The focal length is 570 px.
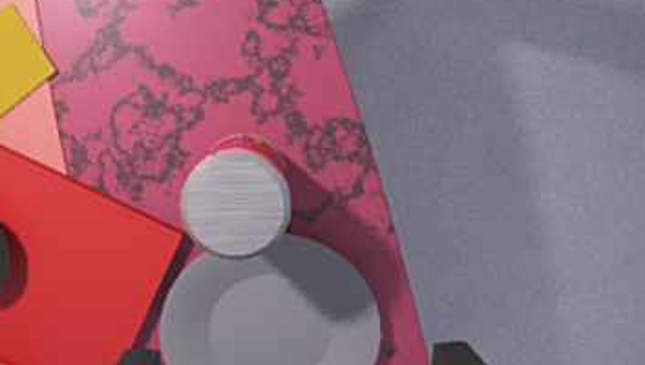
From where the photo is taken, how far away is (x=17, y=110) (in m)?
0.417

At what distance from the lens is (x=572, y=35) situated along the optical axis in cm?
137.3

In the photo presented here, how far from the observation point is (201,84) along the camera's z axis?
43.1cm

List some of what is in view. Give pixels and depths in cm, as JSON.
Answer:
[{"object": "tile", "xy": [0, 62], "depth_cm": 40.6}, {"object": "can", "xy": [236, 198], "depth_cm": 32.6}, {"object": "tray", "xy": [50, 229], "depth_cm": 43.4}, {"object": "plate", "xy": [271, 334], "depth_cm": 46.9}]

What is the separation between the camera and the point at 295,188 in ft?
1.485

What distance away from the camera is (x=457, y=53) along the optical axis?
135.8cm

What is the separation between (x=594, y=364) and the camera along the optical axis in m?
1.560

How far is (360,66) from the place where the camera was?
1.345 meters

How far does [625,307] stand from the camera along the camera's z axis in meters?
1.533
